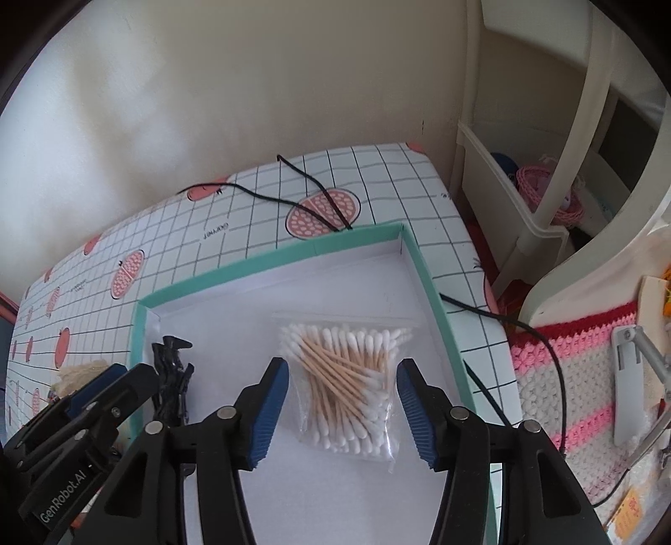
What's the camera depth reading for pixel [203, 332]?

Approximately 179 mm.

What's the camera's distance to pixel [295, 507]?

Maybe 117 mm.

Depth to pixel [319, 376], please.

About 136 mm.

